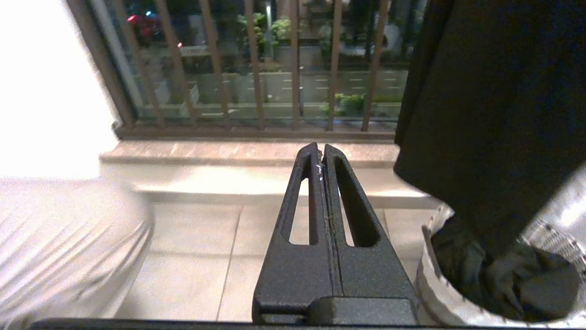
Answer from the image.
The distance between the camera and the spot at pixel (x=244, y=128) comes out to 114.8 cm.
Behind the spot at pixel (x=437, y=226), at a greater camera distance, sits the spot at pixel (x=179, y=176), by 35.7 cm.
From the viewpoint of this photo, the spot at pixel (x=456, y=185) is 55.8 cm away.
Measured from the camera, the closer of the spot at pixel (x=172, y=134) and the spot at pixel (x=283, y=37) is the spot at pixel (x=283, y=37).
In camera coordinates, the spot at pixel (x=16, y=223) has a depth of 42.2 cm.
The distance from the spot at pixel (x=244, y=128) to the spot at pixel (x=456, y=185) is 78.0 cm.
